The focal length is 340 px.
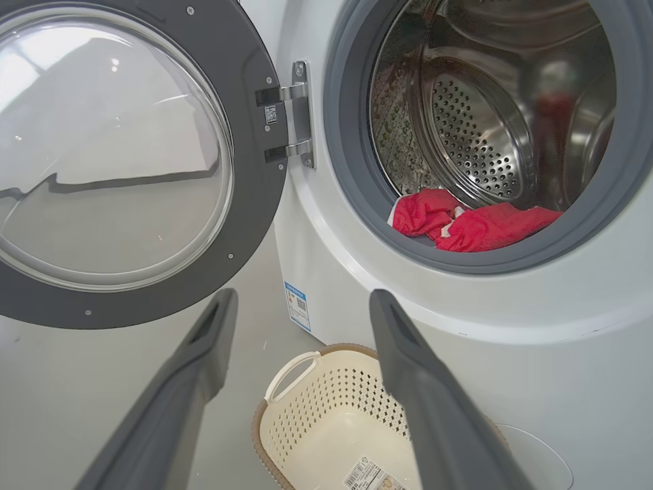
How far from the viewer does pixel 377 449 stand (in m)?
0.537

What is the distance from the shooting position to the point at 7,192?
335 mm

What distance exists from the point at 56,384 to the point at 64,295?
0.435m

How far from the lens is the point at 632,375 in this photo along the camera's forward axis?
0.312 meters

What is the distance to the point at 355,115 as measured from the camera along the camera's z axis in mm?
489

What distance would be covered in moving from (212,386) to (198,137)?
391mm

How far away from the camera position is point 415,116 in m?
0.788

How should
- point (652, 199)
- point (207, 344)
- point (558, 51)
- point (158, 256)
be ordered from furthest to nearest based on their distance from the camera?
point (558, 51)
point (158, 256)
point (652, 199)
point (207, 344)

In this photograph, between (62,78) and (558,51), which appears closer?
(62,78)

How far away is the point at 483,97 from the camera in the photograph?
69.5 centimetres

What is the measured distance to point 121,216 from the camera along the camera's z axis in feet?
1.330

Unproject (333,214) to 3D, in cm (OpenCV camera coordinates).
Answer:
(0.9, -4.8, 54.2)

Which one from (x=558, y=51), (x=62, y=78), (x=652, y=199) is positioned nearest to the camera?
(x=652, y=199)

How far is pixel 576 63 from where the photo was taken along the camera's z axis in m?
0.566

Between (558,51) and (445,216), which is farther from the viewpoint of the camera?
(558,51)

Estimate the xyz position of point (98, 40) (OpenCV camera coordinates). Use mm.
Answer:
(-232, -210, 325)

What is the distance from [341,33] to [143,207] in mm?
321

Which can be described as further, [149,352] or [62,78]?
[149,352]

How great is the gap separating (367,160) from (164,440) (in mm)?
508

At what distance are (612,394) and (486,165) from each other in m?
0.519

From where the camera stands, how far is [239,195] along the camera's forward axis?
1.536 feet

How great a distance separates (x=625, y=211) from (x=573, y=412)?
22.5 cm

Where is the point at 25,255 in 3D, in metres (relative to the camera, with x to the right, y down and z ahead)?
(-0.367, 0.011, 0.363)
